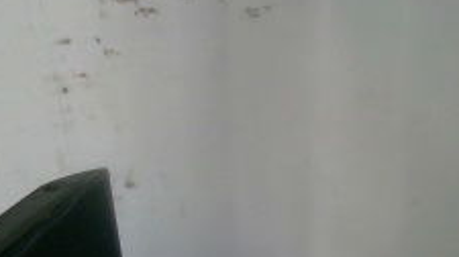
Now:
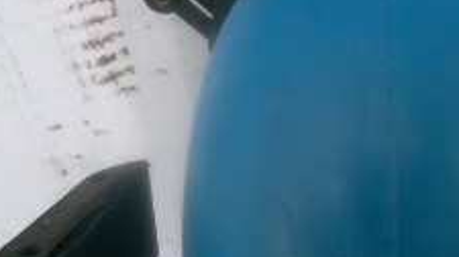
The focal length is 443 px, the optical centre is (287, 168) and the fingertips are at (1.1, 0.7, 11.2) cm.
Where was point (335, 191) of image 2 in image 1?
out of view
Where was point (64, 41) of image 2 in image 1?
out of view
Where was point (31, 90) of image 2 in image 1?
out of view
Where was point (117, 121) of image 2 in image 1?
[130, 42]
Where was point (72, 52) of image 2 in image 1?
out of view
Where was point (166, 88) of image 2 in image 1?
[187, 15]
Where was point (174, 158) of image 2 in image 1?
[188, 85]
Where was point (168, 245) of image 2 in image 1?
[163, 180]
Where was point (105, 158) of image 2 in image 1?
[111, 80]
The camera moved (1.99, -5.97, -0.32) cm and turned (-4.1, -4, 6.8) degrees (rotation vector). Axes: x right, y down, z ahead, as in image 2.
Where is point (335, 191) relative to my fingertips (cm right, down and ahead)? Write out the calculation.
Same point in image 1: out of view, so can't triangulate
Depth: about 6.2 cm
Right of the camera = (x - centre x) * depth / focal length = (335 - 287) * 6.2 / 443 = 0.7 cm
Down from the camera = (y - centre y) * depth / focal length = (191 - 168) * 6.2 / 443 = 0.3 cm
From the fingertips = (right, down, depth) - fingertips = (0.7, 0.3, 6.2) - (1.1, 0.7, 11.2) = (-0.4, -0.4, -5.0) cm
Between the fingers? no
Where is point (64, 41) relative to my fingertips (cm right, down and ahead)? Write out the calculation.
Same point in image 1: out of view, so can't triangulate
Depth: about 27.4 cm
Right of the camera = (x - centre x) * depth / focal length = (64 - 287) * 27.4 / 443 = -13.8 cm
Down from the camera = (y - centre y) * depth / focal length = (41 - 168) * 27.4 / 443 = -7.9 cm
From the fingertips = (right, down, depth) - fingertips = (-13.8, -7.9, 27.4) - (1.1, 0.7, 11.2) = (-14.9, -8.6, 16.2) cm
Between the fingers? no
